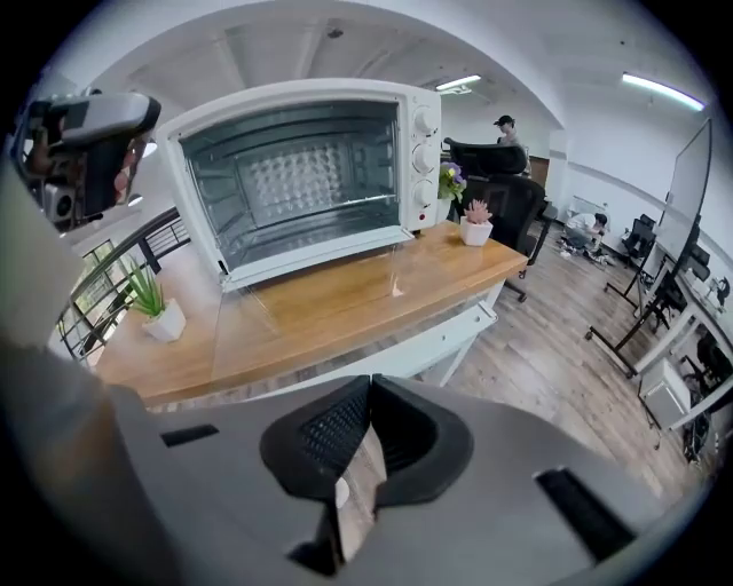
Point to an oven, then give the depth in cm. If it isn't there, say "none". (x=304, y=159), 36.4 cm
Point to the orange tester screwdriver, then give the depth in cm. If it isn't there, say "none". none
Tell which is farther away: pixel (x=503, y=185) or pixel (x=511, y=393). pixel (x=511, y=393)
